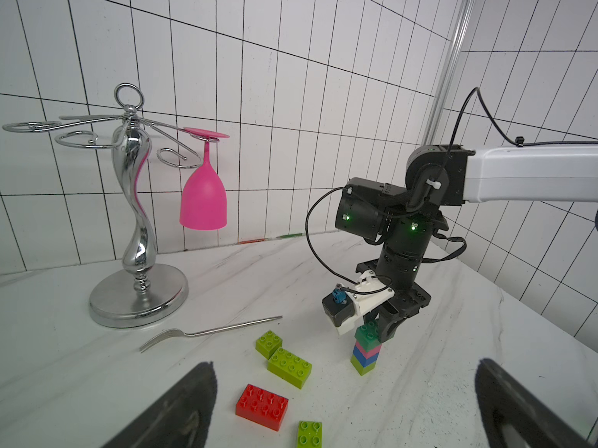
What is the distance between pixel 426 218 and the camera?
0.30 metres

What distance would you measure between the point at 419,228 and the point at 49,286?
627 mm

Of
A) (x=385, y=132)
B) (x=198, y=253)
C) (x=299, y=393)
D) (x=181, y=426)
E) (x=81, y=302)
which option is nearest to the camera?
(x=181, y=426)

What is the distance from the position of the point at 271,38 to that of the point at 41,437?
69.4cm

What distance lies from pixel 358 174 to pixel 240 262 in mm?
469

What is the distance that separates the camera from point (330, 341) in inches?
18.83

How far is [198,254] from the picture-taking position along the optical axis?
0.65m

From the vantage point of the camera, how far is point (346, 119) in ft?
2.46

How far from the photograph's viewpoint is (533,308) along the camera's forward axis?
2.169 ft

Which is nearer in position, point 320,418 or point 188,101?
point 320,418

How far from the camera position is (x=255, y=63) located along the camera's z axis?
601mm

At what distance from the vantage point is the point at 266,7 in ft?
1.84

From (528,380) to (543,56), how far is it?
0.74 m

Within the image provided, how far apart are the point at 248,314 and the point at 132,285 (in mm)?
211

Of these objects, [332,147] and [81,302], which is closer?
[81,302]

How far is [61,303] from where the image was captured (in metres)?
0.50

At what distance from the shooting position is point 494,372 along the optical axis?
73 millimetres

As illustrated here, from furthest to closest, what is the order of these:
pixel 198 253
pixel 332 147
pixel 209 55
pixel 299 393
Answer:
pixel 332 147
pixel 198 253
pixel 209 55
pixel 299 393

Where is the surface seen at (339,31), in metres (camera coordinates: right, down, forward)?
(0.104, -0.447, 0.635)

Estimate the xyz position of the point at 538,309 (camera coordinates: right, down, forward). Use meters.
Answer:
(0.687, 0.231, 0.649)

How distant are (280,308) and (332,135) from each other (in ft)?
1.57

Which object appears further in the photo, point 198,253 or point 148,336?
point 198,253

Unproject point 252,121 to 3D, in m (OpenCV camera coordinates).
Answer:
(-0.105, -0.232, 0.654)
